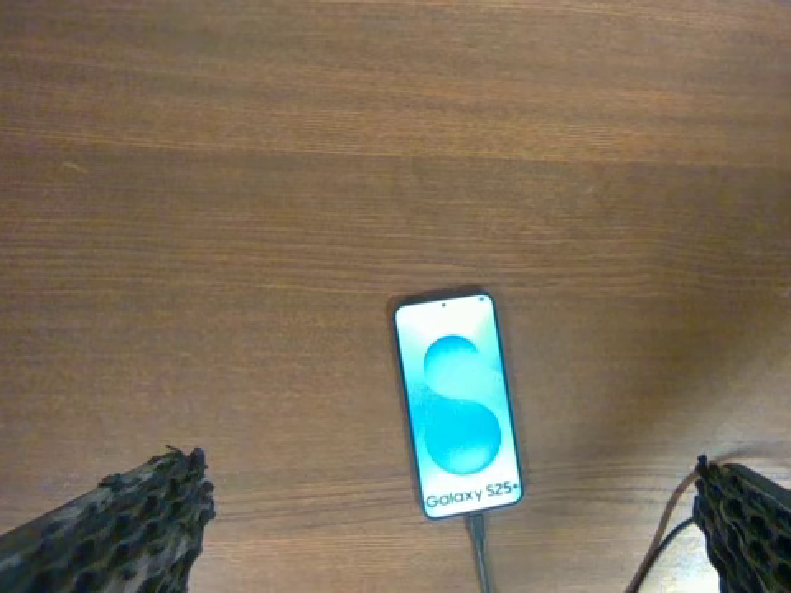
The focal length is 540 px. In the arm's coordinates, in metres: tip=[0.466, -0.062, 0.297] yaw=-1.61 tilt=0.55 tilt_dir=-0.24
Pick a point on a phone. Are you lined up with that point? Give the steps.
Phone: pixel (450, 353)
Spot straight below the gripper: (411, 375)
Offset right in the image ≈ 0.028 m
Offset up in the image ≈ 0.016 m
Image right, in the arm's axes = (cos(yaw), sin(yaw)) = (cos(-1.61), sin(-1.61)) = (-0.039, -0.999)
Image up, in the arm's axes = (-sin(yaw), cos(yaw)) = (0.999, -0.039)
Move = offset right × image right + offset up × image up = 0.028 × (-0.039, -0.999) + 0.016 × (0.999, -0.039) = (0.015, -0.029) m
New position = tip + move = (0.466, -0.062) + (0.015, -0.029) = (0.481, -0.091) m
Length of the move = √(0.015² + (-0.029)²) = 0.033 m
Lined up (within 0.02 m)? 0.033 ≥ 0.02, so no
